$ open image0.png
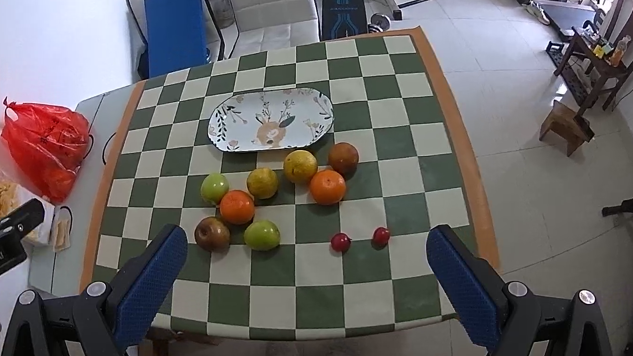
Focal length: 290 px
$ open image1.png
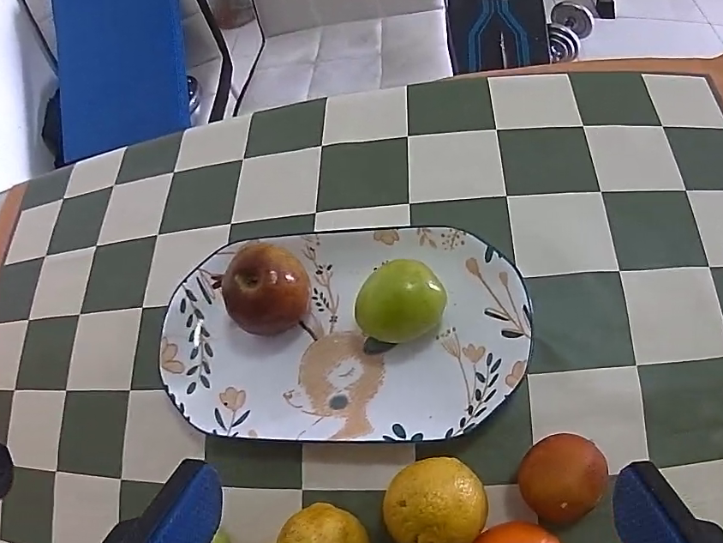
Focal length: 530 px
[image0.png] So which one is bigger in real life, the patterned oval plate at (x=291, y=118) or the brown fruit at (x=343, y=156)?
patterned oval plate

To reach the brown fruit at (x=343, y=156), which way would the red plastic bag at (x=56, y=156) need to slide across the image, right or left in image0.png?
right

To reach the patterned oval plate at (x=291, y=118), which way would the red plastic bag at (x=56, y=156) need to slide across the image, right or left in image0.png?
right

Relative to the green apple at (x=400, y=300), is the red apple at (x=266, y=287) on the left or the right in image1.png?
left

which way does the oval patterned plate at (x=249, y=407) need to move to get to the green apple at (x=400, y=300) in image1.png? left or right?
right

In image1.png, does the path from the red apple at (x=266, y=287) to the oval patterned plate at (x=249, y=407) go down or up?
down

